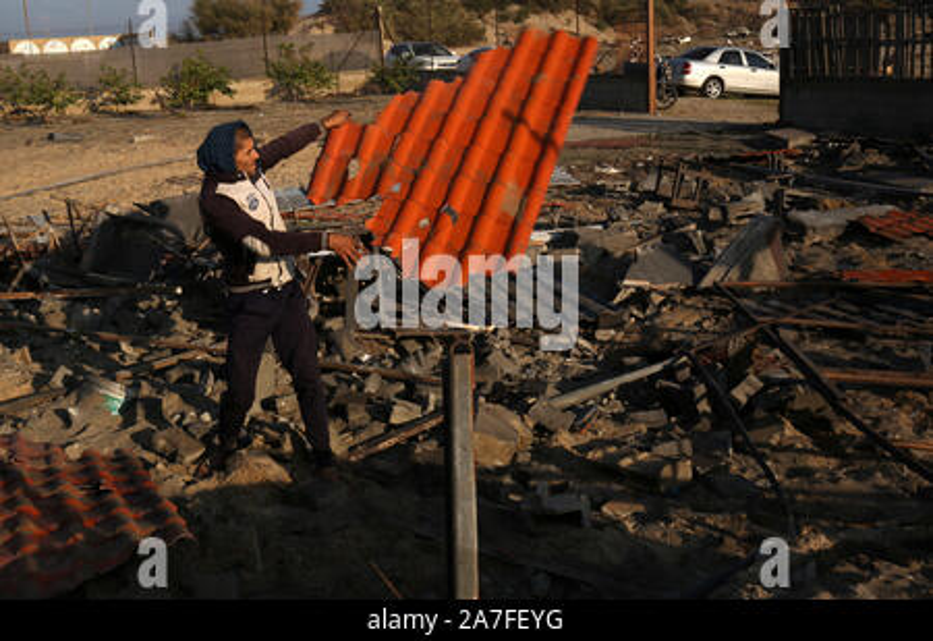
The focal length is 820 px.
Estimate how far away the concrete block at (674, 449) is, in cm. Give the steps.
Endpoints: (651, 449), (692, 447)
True span ≈ 23.7 cm
Span in pixels = √((692 − 651)² + (449 − 447)²) = 41 px
Distance = focal length × true span / span in pixels = 820 × 23.7 / 41 = 474.0 cm
